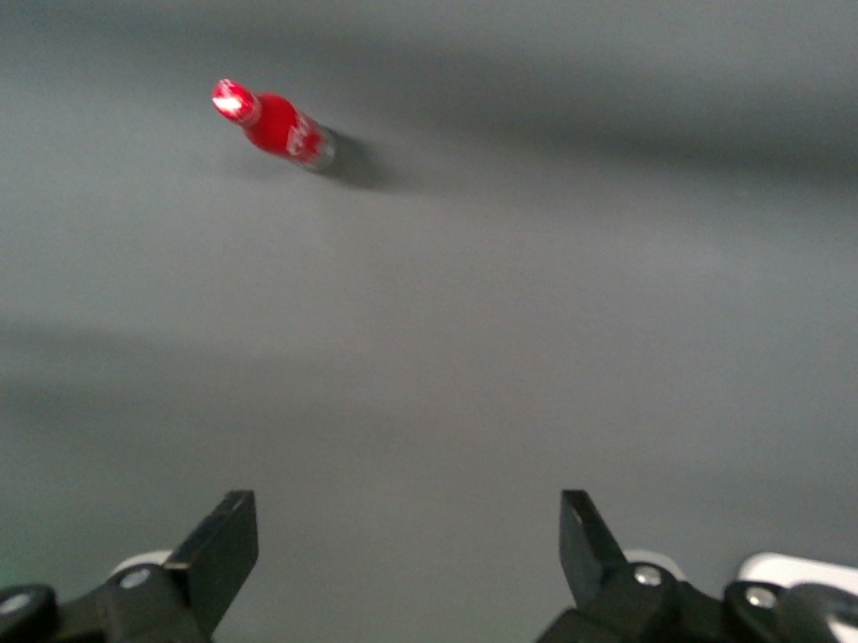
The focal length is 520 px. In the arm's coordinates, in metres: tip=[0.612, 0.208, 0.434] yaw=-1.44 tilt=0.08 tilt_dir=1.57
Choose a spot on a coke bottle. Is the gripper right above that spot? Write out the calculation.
Coke bottle: pixel (276, 123)
Spot straight below the gripper: (459, 324)
Offset right in the image ≈ -0.153 m
Offset up in the image ≈ 0.197 m
Image right, in the arm's axes = (cos(yaw), sin(yaw)) = (cos(-1.44), sin(-1.44)) = (0.130, -0.991)
Image up, in the arm's axes = (-sin(yaw), cos(yaw)) = (0.991, 0.130)
Move = offset right · image right + offset up · image up = -0.153 · (0.130, -0.991) + 0.197 · (0.991, 0.130) = (0.175, 0.177) m
New position = tip + move = (0.612, 0.208) + (0.175, 0.177) = (0.787, 0.385) m
Distance to move = √(0.175² + 0.177²) = 0.249 m
Lined up (within 0.02 m)? 0.249 ≥ 0.02, so no
